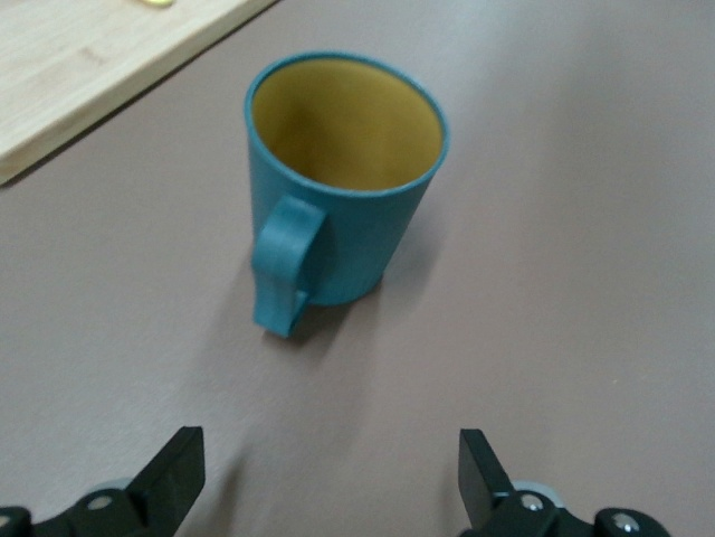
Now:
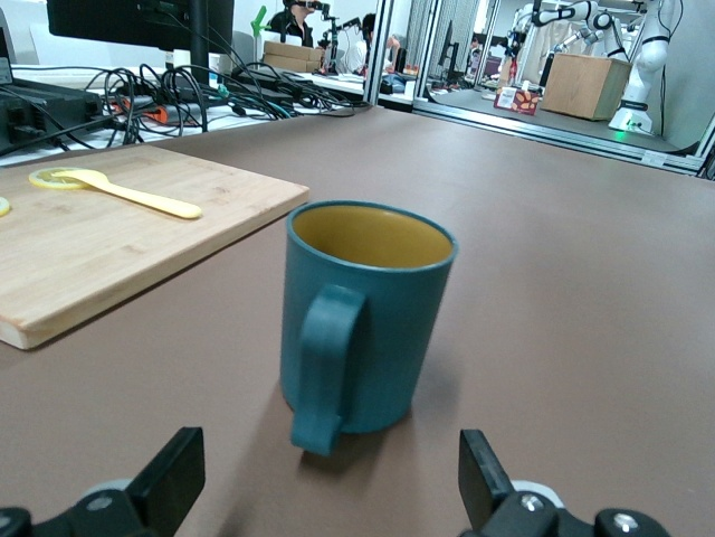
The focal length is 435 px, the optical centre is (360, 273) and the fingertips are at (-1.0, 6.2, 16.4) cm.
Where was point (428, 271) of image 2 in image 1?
[402, 192]
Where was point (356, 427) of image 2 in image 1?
[322, 301]
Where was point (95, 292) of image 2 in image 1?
[55, 121]
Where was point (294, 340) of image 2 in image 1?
[256, 232]
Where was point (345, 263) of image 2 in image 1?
[305, 181]
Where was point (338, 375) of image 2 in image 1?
[291, 290]
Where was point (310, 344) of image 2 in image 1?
[261, 264]
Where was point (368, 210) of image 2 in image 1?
[350, 71]
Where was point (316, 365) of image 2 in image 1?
[269, 281]
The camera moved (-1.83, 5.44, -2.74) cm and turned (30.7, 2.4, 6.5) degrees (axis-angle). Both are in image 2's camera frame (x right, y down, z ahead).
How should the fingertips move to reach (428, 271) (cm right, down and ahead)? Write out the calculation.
Match in image 1: (402, 192)
Lens distortion: small
With the camera's turn undone = (402, 192) rotated by (-30.7, -2.4, -6.5) degrees = (389, 428)
Parallax in y = 428 - 271 = 157 px
Pixels from centre = 428 - 273 = 155 px
Depth = (focal length · move down - pixels from centre · move ahead) / parallax = (435 · 5.44 - 155 · (-2.74)) / 157 = (2366.4 - (-424.7)) / 157 = 2791.1 / 157 = 17.8 cm
Right of the camera = (x - centre x) · depth / focal length = (428 - 360) · 17.8 / 435 = 2.8 cm
Down from the camera = (y - centre y) · depth / focal length = (271 - 273) · 17.8 / 435 = -0.1 cm
From the fingertips = (right, down, depth) - fingertips = (2.8, -0.1, 17.8) - (-1.0, 6.2, 16.4) = (3.8, -6.3, 1.4) cm
Between the fingers? no
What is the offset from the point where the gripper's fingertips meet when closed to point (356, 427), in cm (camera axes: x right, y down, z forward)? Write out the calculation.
Match in image 1: (322, 301)
Lens distortion: small
With the camera's turn undone = (322, 301) rotated by (-30.7, -2.4, -6.5) degrees = (313, 578)
Parallax in y = 578 - 427 = 151 px
Pixels from centre = 578 - 273 = 305 px
Depth = (focal length · move down - pixels from centre · move ahead) / parallax = (435 · 5.44 - 305 · (-2.74)) / 151 = (2366.4 - (-835.7)) / 151 = 3202.1 / 151 = 21.2 cm
Right of the camera = (x - centre x) · depth / focal length = (356 - 360) · 21.2 / 435 = -0.2 cm
Down from the camera = (y - centre y) · depth / focal length = (427 - 273) · 21.2 / 435 = 7.5 cm
From the fingertips = (right, down, depth) - fingertips = (-0.2, 7.5, 21.2) - (-1.0, 6.2, 16.4) = (0.8, 1.3, 4.8) cm
Between the fingers? no
